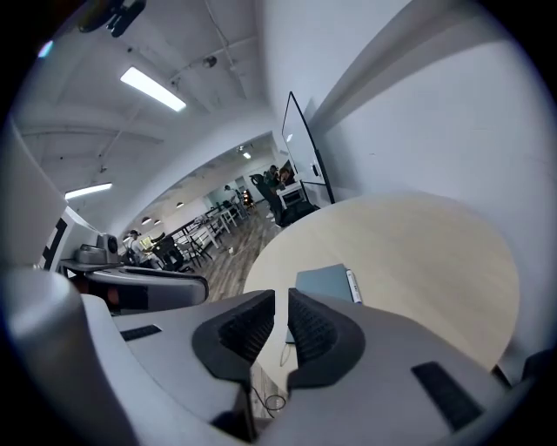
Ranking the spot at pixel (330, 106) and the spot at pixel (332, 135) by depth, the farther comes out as the spot at pixel (332, 135).
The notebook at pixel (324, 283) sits 36.0 cm from the camera.
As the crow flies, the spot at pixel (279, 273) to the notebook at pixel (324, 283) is 19.0 cm.
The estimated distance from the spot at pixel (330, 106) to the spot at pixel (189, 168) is 341.9 cm.
